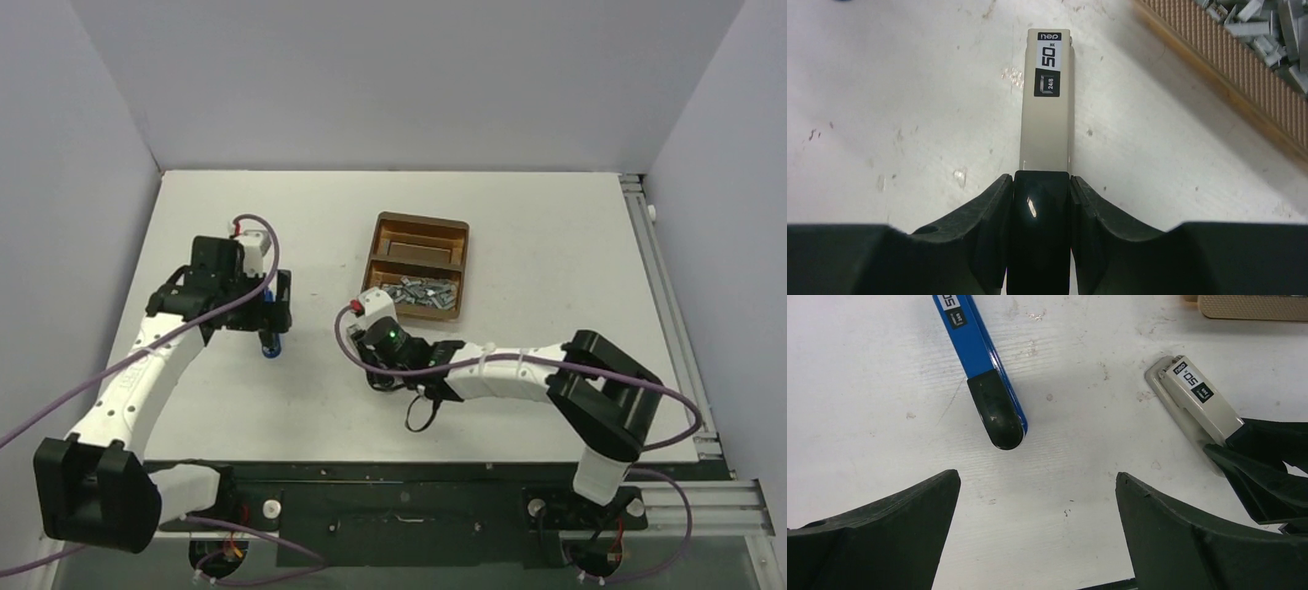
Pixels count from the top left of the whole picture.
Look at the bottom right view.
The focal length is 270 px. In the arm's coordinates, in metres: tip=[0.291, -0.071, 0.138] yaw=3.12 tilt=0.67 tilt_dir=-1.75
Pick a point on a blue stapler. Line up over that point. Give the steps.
Blue stapler: at (983, 363)
Where the gripper would land: (1026, 434)
Gap right in the picture: about -0.035 m
Gap up in the picture: about 0.066 m
Picture right, in the arm's axes = (cos(yaw), sin(yaw)) = (cos(3.12), sin(3.12)) = (-1.000, 0.022)
Picture up, in the arm's axes = (-sin(yaw), cos(yaw)) = (-0.022, -1.000)
Move = gap right * picture right + gap up * picture up = -0.035 * (-1.000, 0.022) + 0.066 * (-0.022, -1.000) = (0.034, -0.067) m
Target = tip + move = (0.291, -0.071) + (0.034, -0.067) = (0.325, -0.138) m
Length of the move = sqrt(0.034^2 + (-0.067)^2) = 0.075 m
Already lined up (within 0.02 m)? 0.075 >= 0.02, so no
